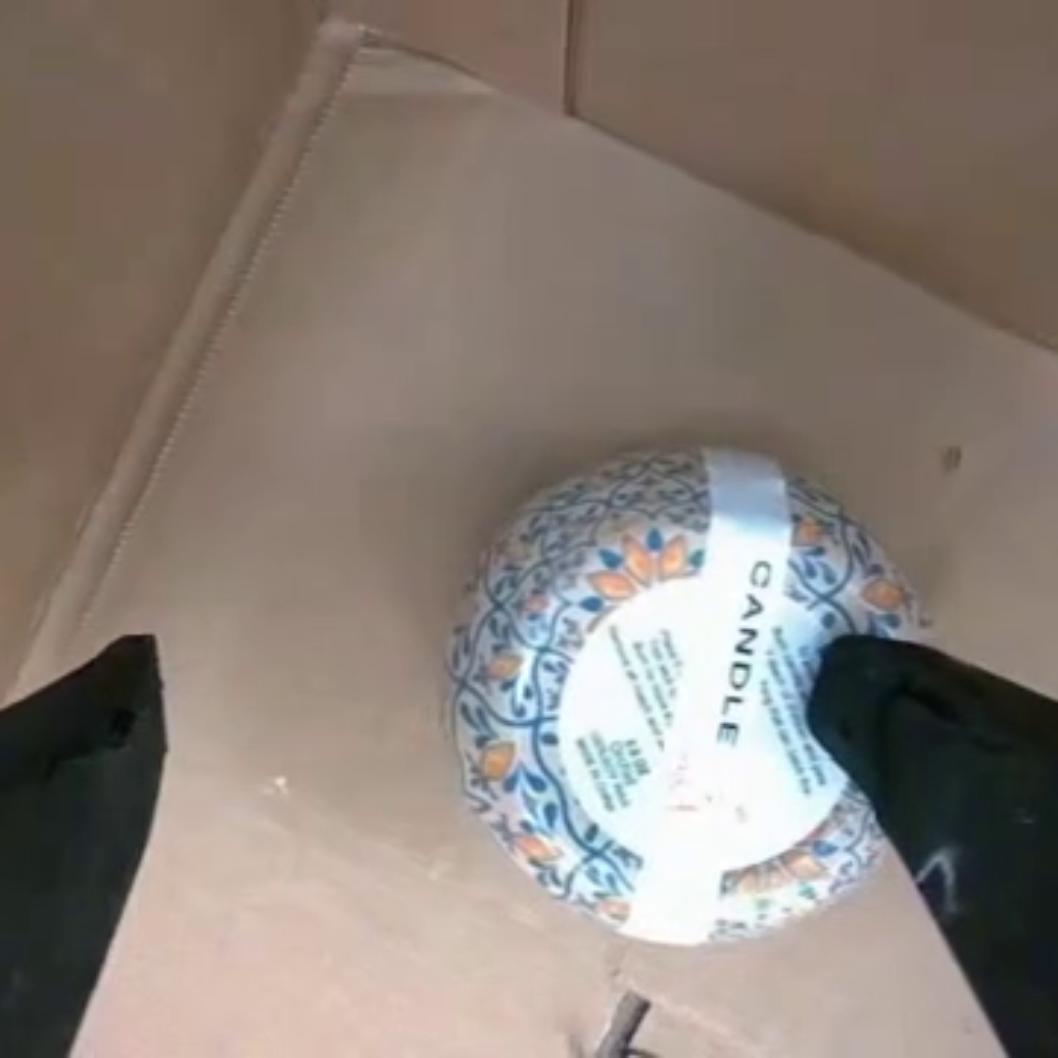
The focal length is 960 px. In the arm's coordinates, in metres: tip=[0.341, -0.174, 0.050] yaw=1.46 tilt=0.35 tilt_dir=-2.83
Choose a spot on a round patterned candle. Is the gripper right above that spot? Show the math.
Round patterned candle: at (677, 574)
Spot straight below the gripper: (541, 670)
Gap right in the picture: about 0.018 m
Gap up in the picture: about 0.013 m
Picture right, in the arm's axes = (cos(yaw), sin(yaw)) = (cos(1.46), sin(1.46)) = (0.111, 0.994)
Picture up, in the arm's axes = (-sin(yaw), cos(yaw)) = (-0.994, 0.111)
Move = gap right * picture right + gap up * picture up = 0.018 * (0.111, 0.994) + 0.013 * (-0.994, 0.111) = (-0.011, 0.019) m
New position = tip + move = (0.341, -0.174) + (-0.011, 0.019) = (0.330, -0.155) m
Distance to move = sqrt((-0.011)^2 + 0.019^2) = 0.022 m
Lined up (within 0.02 m)? 0.022 >= 0.02, so no
